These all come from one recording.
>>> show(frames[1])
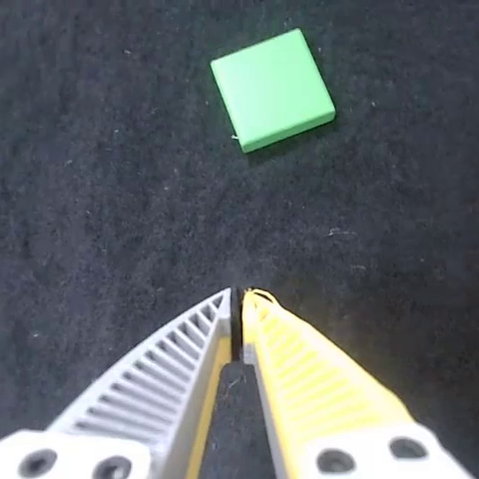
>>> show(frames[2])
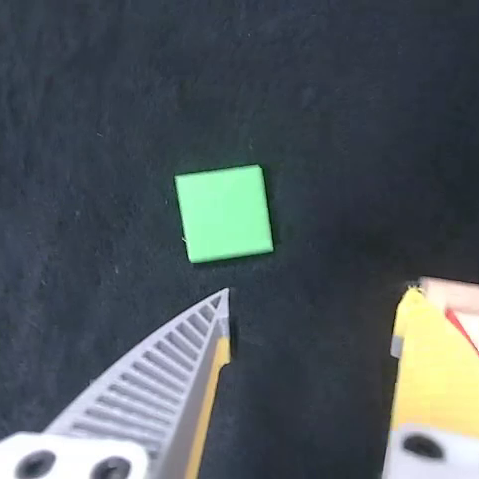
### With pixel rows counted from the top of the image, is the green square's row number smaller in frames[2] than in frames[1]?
no

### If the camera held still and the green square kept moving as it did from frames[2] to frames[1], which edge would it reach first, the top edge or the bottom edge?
the top edge

